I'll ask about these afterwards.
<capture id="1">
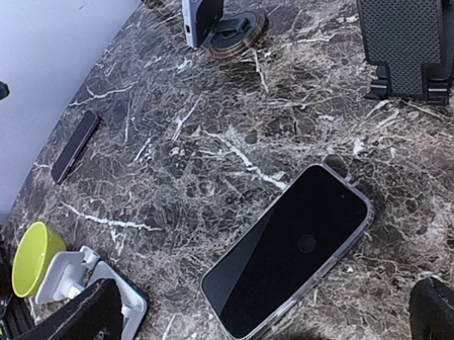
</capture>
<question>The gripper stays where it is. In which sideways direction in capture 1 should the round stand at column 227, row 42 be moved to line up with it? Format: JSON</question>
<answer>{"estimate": "right"}</answer>
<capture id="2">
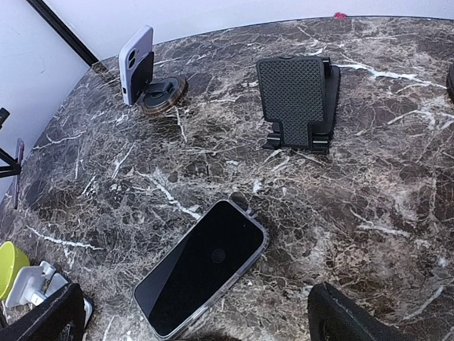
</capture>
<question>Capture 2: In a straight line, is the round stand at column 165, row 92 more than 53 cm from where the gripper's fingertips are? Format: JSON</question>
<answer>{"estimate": false}</answer>
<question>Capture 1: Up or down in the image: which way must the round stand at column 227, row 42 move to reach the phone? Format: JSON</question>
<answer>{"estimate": "down"}</answer>
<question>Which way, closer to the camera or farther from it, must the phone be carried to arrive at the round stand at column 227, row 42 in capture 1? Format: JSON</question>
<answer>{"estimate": "farther"}</answer>
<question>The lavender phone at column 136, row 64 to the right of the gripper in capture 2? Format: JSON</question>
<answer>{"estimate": false}</answer>
